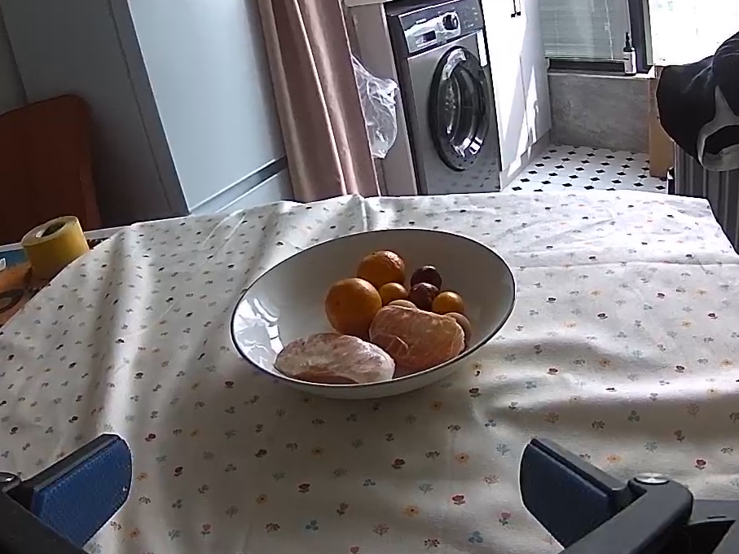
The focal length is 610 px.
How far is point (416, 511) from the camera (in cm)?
31.1
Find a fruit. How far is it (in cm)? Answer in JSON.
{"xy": [378, 320], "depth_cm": 42.2}
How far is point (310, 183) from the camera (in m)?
1.48
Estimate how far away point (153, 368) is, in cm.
48.0
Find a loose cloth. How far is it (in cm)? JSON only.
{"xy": [306, 458], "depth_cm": 36.4}
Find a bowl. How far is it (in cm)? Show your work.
Pixel: (498, 279)
Endpoints: (230, 331), (515, 297)
Size in pixels = √((515 - 230)² + (331 - 297)²) = 287 px
Real size ≈ 20.3 cm
Depth = focal length · real size / size in pixels = 610 · 20.3 / 287 = 43.1 cm
